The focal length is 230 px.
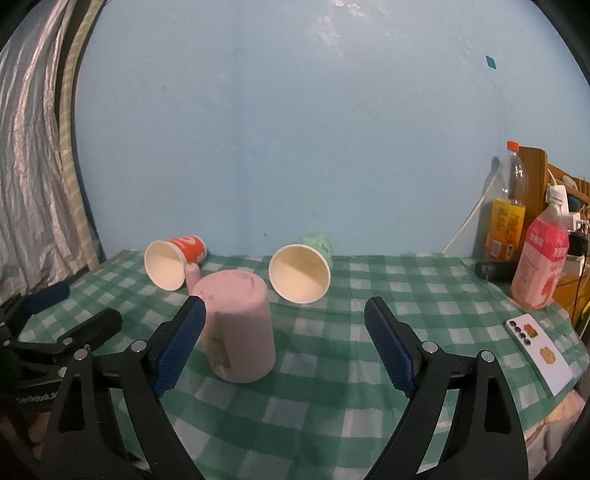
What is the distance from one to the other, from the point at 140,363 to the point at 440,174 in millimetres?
491

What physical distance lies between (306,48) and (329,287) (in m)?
0.430

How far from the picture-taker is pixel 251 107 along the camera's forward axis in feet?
1.203

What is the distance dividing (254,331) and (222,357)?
4.2cm

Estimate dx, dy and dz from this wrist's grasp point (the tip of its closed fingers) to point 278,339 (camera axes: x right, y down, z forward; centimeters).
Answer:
(-1.0, 8.1, 12.2)

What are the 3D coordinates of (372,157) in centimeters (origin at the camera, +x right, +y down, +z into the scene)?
(15.6, -14.8, 37.1)

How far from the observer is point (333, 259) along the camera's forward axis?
1.442 ft

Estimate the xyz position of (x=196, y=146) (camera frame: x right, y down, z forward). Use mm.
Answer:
(-180, -188, 407)

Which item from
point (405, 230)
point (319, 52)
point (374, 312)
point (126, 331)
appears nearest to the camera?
point (374, 312)

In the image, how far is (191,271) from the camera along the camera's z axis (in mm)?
225

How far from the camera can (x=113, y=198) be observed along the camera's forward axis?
1.575 ft

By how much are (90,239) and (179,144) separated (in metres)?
0.395

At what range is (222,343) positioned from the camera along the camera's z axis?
169mm

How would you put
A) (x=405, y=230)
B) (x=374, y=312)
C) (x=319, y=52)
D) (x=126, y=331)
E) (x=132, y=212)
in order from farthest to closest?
(x=132, y=212)
(x=405, y=230)
(x=319, y=52)
(x=126, y=331)
(x=374, y=312)

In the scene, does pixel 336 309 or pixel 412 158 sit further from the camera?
pixel 412 158

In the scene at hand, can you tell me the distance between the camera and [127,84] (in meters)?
0.366

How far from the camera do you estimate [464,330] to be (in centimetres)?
21.4

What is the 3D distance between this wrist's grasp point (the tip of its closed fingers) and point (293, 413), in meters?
0.120

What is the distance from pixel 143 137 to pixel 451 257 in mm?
738

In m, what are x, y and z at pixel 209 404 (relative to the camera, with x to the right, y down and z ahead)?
(-0.071, 0.154, 0.163)

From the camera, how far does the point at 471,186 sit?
34.8cm

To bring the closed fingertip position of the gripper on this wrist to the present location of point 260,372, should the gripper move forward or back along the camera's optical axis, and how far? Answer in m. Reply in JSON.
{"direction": "forward", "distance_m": 0.065}

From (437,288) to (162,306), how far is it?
1.451 ft

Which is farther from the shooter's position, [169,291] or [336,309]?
[169,291]

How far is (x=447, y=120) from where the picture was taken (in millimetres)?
313

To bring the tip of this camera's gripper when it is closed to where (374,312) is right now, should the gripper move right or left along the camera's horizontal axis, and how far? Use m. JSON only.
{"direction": "right", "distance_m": 0.041}
